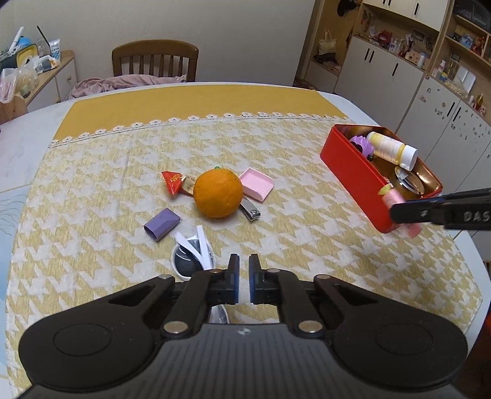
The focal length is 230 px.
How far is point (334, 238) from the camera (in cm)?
27.0
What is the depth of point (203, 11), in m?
0.82
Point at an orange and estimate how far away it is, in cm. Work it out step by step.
Location: (218, 191)
Edges: (193, 193), (242, 193)
Size in the image = 242 - 193 = 49 px
Physical size: about 5.2 cm
Distance from the camera = focal length * physical size / size in the image = 230 * 5.2 / 49 = 24.4 cm
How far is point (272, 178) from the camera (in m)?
0.32
